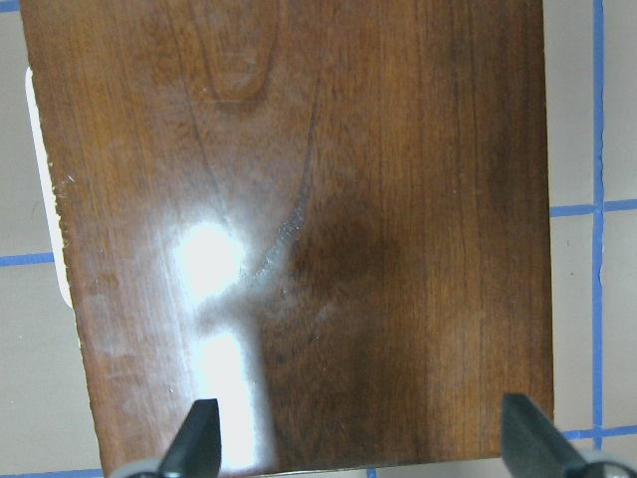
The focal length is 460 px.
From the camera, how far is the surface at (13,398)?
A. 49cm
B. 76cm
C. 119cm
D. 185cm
A
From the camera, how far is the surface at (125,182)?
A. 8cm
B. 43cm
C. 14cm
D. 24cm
D
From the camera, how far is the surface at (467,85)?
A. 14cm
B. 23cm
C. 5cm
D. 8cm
B
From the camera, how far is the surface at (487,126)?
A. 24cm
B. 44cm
A
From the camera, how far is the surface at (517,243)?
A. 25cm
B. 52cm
A
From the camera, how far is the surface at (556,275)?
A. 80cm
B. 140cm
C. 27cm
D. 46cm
D
